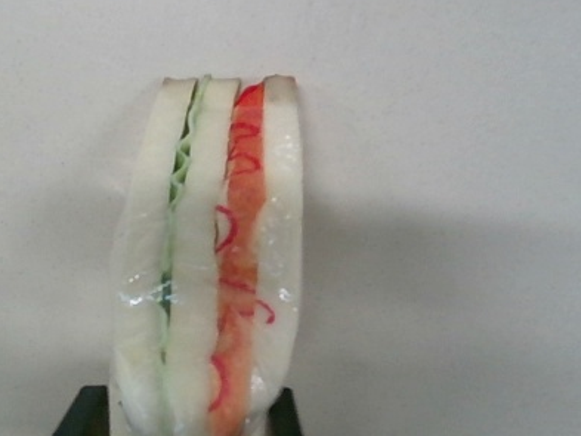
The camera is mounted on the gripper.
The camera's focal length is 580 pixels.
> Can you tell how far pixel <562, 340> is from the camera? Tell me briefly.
Along the camera's viewing axis, pixel <562, 340> is 235 mm out.
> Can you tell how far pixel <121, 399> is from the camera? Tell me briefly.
Along the camera's viewing axis, pixel <121, 399> is 140 mm out.
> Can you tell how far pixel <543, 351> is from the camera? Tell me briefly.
Along the camera's viewing axis, pixel <543, 351> is 235 mm out.
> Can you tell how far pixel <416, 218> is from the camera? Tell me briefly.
Along the camera's viewing axis, pixel <416, 218> is 219 mm out.
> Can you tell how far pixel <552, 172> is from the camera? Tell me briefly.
Along the camera's viewing axis, pixel <552, 172> is 220 mm out.
